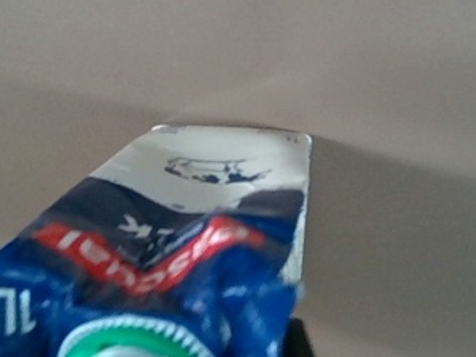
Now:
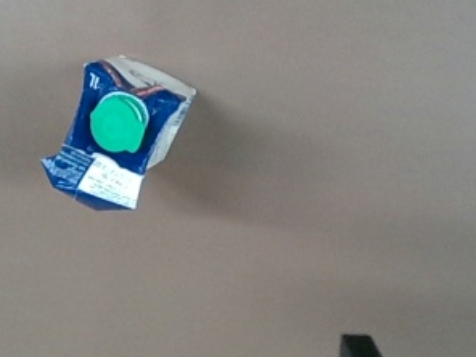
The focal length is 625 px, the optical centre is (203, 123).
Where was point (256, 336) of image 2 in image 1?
out of view
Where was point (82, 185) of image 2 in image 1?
out of view
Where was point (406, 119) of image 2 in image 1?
out of view
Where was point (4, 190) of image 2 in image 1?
out of view
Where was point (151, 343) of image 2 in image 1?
out of view
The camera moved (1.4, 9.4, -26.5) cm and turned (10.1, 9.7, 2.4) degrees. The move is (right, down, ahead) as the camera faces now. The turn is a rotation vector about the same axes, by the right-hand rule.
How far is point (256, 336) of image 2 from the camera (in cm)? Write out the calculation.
Match in image 1: out of view, so can't triangulate
Estimated depth: about 57.3 cm
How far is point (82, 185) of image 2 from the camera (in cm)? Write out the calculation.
Match in image 1: out of view, so can't triangulate
Estimated depth: about 36.6 cm
